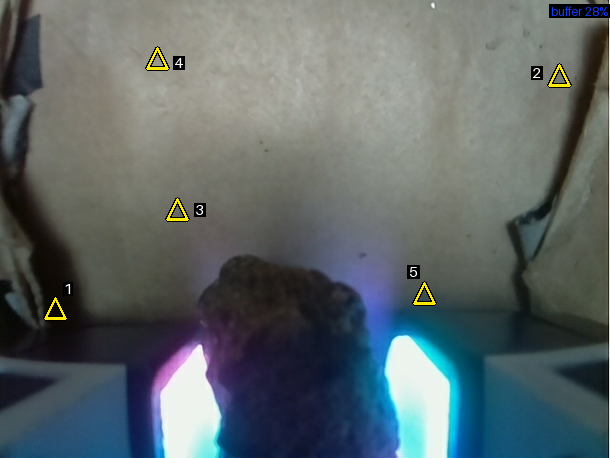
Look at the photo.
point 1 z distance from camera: 2.5 inches.
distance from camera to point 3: 2.3 inches.
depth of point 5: 2.5 inches.
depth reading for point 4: 2.1 inches.
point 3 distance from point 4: 1.1 inches.
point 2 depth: 2.1 inches.
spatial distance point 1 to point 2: 4.4 inches.
